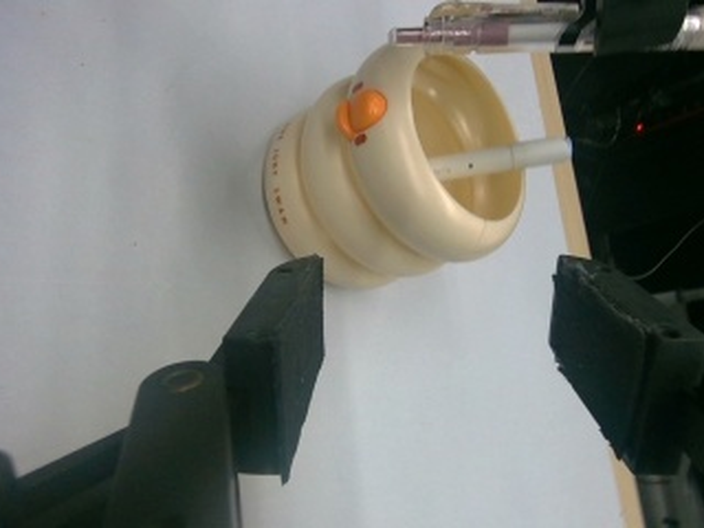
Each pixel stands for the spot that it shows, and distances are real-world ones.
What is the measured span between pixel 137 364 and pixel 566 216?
46.4 cm

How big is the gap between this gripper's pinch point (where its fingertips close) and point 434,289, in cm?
20.5

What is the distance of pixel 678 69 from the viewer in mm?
1422

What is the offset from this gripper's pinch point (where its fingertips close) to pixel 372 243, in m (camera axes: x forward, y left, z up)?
(0.096, 0.010, 0.015)

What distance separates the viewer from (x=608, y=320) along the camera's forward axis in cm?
7.6

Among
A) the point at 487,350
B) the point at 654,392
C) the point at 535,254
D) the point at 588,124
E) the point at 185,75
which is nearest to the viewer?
the point at 654,392

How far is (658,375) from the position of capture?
0.066m

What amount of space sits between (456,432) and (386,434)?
59 mm

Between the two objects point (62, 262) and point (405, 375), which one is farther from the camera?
point (405, 375)

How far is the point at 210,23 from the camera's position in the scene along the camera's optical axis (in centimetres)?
25.1

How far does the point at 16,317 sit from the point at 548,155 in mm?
221

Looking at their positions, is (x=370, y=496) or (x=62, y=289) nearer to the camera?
(x=62, y=289)

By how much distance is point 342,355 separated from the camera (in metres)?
0.255

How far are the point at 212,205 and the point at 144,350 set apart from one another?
7.2 centimetres

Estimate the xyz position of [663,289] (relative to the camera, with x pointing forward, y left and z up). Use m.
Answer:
(1.461, -1.010, -0.082)

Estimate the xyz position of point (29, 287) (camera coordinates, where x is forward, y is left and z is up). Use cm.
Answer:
(17.9, 11.3, -0.8)

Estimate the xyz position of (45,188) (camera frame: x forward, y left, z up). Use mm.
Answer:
(189, 114, 29)

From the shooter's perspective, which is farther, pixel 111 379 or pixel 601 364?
pixel 111 379

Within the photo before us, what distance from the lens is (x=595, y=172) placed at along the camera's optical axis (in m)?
1.665

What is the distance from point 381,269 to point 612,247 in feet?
5.394

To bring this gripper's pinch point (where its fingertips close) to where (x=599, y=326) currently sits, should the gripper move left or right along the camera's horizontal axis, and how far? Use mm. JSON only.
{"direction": "right", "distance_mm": 23}

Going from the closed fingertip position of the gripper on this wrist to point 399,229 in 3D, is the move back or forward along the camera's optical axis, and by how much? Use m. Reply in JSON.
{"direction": "forward", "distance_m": 0.079}

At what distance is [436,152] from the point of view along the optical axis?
24.0cm

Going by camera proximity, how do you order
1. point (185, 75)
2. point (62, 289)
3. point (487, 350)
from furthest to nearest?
point (487, 350) > point (185, 75) > point (62, 289)

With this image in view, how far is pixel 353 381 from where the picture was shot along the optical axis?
25.5 centimetres

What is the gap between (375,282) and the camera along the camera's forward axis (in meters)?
0.247

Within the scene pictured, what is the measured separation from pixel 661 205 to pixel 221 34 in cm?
164.1
